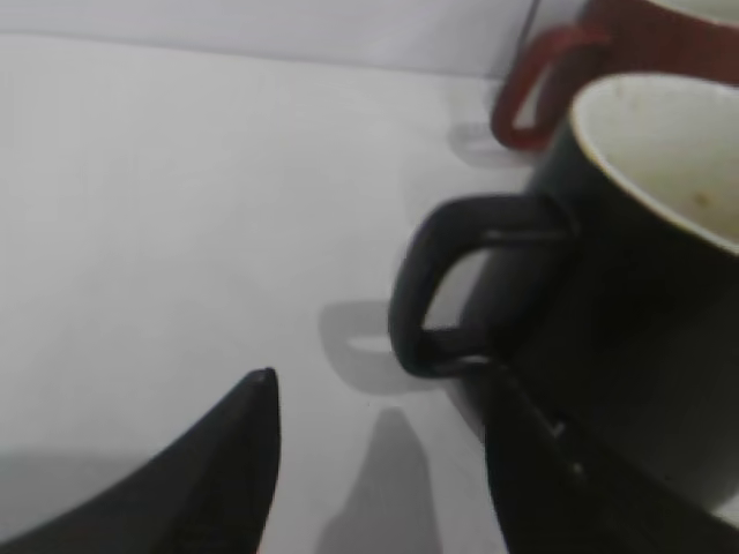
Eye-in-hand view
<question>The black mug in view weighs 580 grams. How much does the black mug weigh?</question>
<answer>The black mug weighs 580 grams.</answer>
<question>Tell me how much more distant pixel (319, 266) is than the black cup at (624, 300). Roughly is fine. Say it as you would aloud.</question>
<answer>eight centimetres</answer>
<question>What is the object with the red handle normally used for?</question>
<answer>It is normally used for drinking hot drinks such as coffee or tea.</answer>
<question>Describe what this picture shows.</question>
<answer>A dark mug with a pale inside stands on a white surface in front of a red mug, with two dark gripper fingers at the bottom of the view.</answer>
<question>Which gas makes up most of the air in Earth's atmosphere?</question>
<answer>Nitrogen</answer>
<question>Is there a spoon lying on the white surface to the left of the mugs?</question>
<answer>No, there is no spoon there.</answer>
